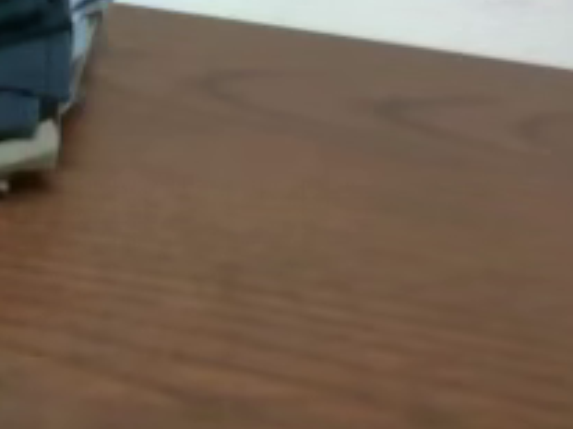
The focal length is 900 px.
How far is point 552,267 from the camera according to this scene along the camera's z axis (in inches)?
17.70

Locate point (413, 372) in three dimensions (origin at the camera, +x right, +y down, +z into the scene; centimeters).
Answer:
(4.9, 6.2, 36.7)

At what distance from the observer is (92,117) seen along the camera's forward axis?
1.529 ft

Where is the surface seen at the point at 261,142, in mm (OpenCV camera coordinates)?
(-15, -39, 483)

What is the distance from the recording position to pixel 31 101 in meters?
0.359

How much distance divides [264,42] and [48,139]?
250 mm

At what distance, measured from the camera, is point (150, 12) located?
0.591m

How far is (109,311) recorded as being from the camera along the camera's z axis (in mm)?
353

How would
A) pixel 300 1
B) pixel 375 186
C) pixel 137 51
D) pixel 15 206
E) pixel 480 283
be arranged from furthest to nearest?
pixel 300 1
pixel 137 51
pixel 375 186
pixel 480 283
pixel 15 206

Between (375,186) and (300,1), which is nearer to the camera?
(375,186)

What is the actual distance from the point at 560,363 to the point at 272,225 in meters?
0.137

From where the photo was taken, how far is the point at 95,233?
390 mm

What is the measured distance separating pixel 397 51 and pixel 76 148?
272 mm

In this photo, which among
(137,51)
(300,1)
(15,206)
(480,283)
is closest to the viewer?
(15,206)

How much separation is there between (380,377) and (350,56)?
0.295 metres

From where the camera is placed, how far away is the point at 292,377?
34.8 centimetres

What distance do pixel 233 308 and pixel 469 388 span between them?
98mm

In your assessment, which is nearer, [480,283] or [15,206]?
[15,206]

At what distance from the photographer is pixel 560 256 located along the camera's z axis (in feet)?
1.512

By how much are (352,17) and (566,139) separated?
161mm

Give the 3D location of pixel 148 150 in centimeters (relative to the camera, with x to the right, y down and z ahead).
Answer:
(-7.1, -3.3, 45.3)

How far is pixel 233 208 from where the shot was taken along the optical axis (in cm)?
42.9
